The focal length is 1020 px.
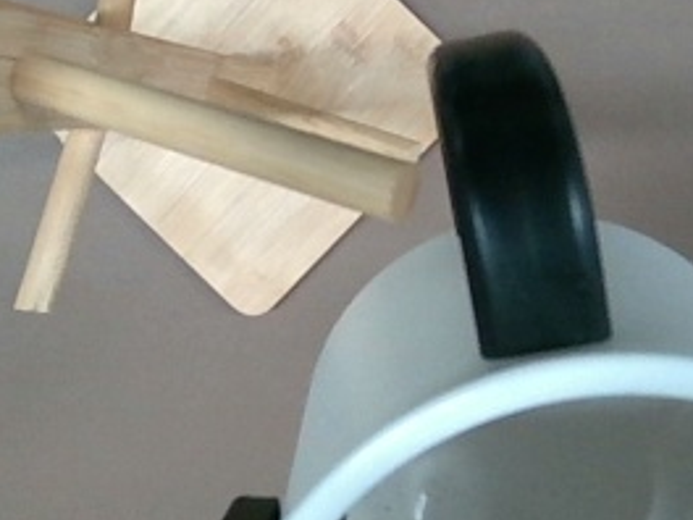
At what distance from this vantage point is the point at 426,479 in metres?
0.20

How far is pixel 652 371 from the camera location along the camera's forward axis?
108mm

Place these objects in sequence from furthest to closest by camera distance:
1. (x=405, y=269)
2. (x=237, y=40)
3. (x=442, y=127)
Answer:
1. (x=237, y=40)
2. (x=405, y=269)
3. (x=442, y=127)

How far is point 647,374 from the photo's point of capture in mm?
108

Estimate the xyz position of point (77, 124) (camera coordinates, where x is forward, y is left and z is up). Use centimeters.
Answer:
(19.0, 5.1, 2.6)

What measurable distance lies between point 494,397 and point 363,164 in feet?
0.21

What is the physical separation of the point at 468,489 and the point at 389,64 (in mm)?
306

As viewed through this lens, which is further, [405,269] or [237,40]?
[237,40]

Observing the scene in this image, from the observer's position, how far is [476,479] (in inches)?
7.84

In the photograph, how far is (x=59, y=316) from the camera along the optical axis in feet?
1.70

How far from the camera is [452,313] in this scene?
0.13m

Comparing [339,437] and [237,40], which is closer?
[339,437]

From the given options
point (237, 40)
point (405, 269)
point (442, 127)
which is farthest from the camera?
point (237, 40)

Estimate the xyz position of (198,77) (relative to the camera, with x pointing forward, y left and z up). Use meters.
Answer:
(0.322, 0.047, 0.058)

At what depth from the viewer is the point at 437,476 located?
20.0cm

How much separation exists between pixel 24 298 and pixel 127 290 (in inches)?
9.52

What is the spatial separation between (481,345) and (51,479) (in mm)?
457

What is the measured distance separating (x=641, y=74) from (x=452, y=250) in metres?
0.35

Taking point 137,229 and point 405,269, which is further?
point 137,229

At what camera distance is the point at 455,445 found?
196mm

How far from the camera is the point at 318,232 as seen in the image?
0.49 meters

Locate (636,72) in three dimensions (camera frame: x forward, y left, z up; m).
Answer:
(0.475, -0.136, 0.088)

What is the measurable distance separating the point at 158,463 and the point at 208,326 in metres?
0.08
